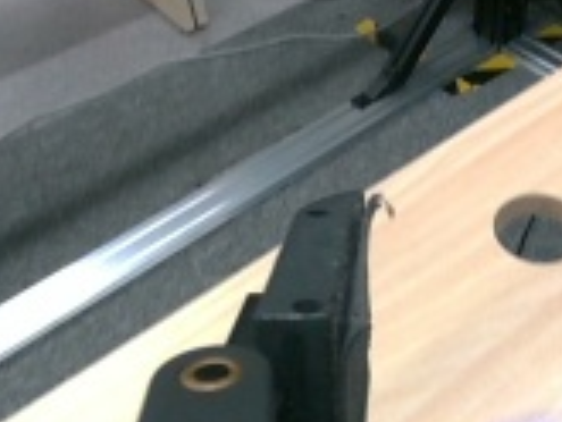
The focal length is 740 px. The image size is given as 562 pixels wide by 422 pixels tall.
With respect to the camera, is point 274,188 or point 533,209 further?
point 274,188

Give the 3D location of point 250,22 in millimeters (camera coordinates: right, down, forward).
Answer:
(-61, -418, 1666)

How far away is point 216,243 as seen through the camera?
1250 millimetres

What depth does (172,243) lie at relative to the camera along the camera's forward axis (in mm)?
1241

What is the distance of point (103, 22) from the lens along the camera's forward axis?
1.732 meters

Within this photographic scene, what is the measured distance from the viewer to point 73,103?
1.541 metres

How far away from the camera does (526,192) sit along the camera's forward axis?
400 mm

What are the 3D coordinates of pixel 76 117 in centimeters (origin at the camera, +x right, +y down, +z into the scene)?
(-38.2, -18.1, 151.2)

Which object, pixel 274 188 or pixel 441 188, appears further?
pixel 274 188

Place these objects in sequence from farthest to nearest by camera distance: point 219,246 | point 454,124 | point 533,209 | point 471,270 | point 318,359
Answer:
point 454,124, point 219,246, point 533,209, point 471,270, point 318,359

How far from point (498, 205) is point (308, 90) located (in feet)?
3.642

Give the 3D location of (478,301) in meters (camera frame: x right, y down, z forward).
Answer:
(0.098, 0.045, 0.358)

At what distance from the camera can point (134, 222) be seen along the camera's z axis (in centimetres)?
130.4

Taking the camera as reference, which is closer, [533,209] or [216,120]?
[533,209]

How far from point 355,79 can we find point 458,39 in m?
0.242

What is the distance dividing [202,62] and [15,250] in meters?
0.539

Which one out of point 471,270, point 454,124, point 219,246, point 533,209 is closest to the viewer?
point 471,270

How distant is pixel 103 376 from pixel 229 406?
12.46 inches

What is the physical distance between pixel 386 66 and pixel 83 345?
72.2 centimetres

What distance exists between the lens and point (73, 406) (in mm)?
358

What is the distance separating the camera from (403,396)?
33.1 cm

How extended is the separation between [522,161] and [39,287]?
3.129 feet

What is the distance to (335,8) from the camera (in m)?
1.661
